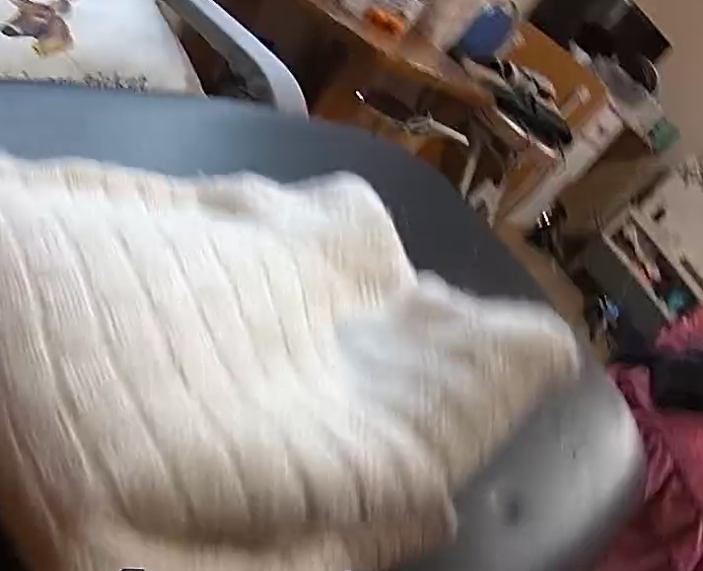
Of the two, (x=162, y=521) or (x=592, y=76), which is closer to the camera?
(x=162, y=521)

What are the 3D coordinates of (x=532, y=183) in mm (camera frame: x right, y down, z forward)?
(685, -401, 2205)

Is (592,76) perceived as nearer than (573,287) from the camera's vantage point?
Yes

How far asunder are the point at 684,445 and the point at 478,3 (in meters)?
1.401

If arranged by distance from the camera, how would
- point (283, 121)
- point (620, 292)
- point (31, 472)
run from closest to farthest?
point (31, 472)
point (283, 121)
point (620, 292)

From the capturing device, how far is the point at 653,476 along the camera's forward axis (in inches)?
36.05

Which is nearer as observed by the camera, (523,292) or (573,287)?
(523,292)

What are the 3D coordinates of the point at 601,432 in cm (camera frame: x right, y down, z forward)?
(26.5, 13.8, 58.2)

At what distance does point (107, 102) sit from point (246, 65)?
0.357 m

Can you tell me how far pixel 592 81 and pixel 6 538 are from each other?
2.321 meters

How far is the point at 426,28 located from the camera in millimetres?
1629

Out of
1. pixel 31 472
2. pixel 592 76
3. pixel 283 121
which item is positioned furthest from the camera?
pixel 592 76

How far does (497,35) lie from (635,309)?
4.298 feet

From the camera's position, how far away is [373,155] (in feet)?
2.414

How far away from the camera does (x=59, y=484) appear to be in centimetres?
19.3

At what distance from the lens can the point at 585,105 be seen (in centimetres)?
209.0

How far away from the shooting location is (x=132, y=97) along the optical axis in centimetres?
52.6

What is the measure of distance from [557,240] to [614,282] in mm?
363

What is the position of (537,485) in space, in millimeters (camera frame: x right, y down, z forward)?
(151, 149, 444)

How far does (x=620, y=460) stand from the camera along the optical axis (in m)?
0.568

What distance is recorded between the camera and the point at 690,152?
268.8 centimetres

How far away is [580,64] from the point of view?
6.837 feet

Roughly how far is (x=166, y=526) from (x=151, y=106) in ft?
1.416
